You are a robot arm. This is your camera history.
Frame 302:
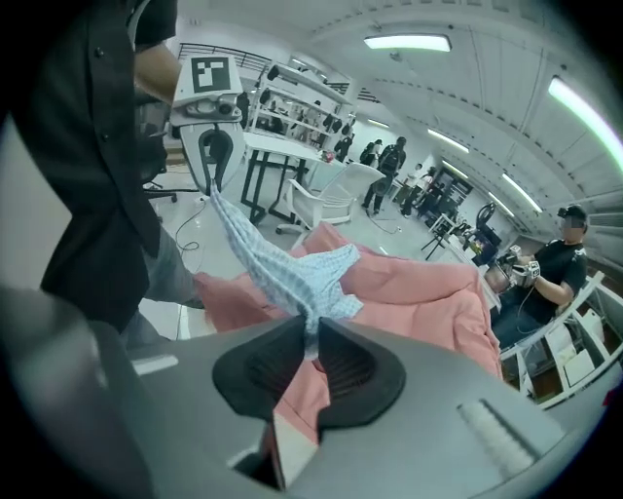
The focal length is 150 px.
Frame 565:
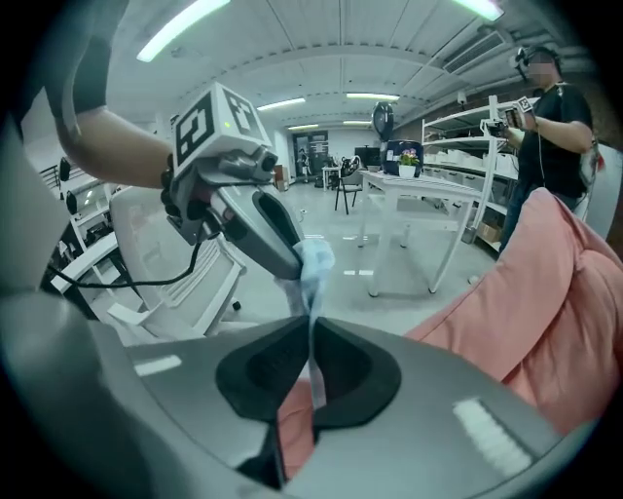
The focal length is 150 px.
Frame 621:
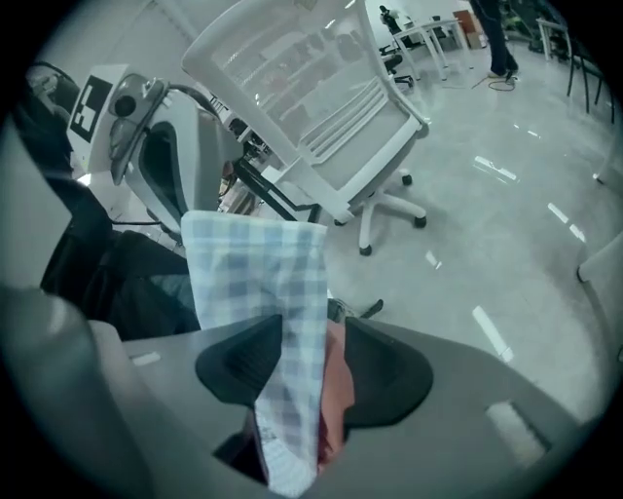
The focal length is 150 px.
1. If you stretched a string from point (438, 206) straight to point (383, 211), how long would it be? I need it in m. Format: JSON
{"result_m": 0.30}
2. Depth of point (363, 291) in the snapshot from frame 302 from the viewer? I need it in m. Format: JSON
{"result_m": 0.57}
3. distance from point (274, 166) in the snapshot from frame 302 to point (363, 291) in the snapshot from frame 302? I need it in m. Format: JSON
{"result_m": 2.94}
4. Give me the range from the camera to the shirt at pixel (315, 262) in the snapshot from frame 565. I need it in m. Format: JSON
{"result_m": 0.12}
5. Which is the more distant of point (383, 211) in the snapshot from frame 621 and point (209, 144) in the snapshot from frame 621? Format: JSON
{"result": "point (383, 211) in the snapshot from frame 621"}
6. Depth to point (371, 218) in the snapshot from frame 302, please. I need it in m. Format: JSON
{"result_m": 2.64}
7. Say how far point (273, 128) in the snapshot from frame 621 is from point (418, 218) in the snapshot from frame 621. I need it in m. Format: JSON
{"result_m": 0.67}
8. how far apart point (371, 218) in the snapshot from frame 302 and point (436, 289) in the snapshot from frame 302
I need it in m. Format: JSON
{"result_m": 2.41}
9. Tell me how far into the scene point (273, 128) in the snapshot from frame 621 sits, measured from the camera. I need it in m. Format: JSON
{"result_m": 0.28}
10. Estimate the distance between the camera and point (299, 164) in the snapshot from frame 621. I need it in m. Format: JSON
{"result_m": 0.35}
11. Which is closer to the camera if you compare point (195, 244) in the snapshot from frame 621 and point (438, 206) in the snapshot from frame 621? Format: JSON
{"result": "point (195, 244) in the snapshot from frame 621"}
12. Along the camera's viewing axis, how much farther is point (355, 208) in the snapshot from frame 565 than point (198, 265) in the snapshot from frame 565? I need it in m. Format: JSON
{"result_m": 2.27}
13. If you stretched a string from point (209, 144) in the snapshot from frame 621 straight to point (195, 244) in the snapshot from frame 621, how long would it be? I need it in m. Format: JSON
{"result_m": 0.07}
